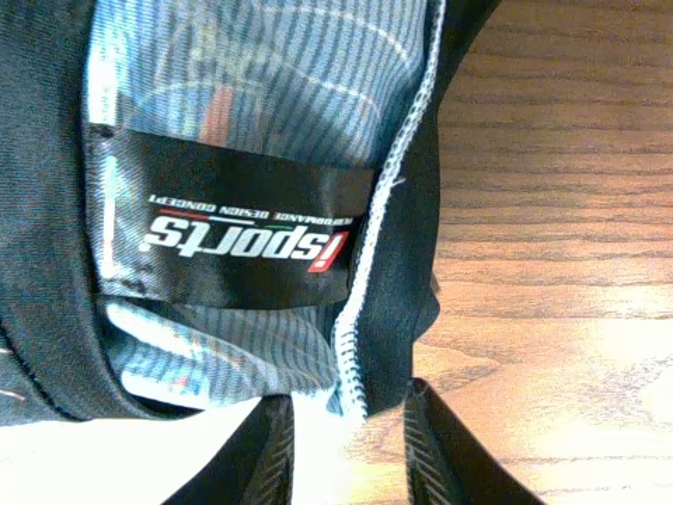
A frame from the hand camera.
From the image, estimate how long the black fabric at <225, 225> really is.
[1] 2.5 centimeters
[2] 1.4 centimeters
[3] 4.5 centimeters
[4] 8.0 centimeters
3

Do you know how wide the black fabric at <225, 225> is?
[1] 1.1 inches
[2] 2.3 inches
1

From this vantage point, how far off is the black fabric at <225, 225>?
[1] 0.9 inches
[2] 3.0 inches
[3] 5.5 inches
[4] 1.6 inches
2

